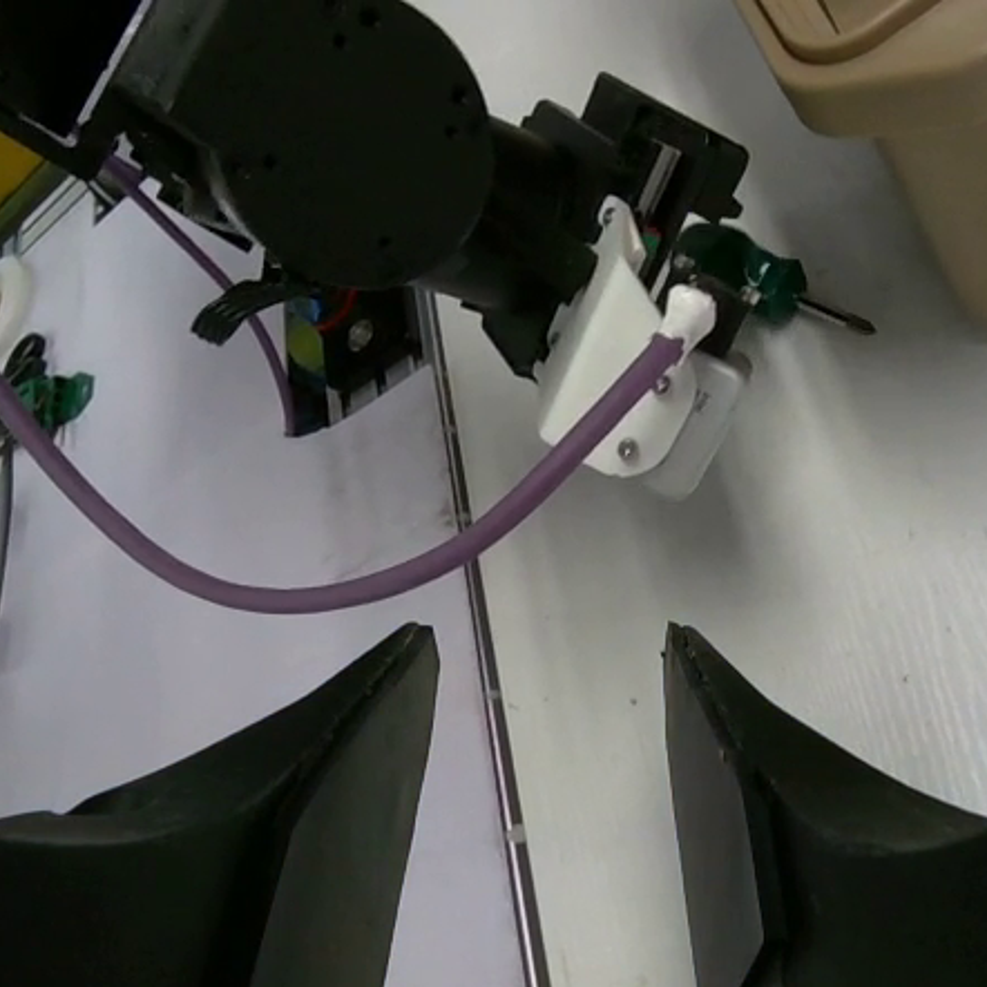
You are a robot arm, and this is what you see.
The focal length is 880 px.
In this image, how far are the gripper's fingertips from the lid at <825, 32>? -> Roughly 0.148 m.
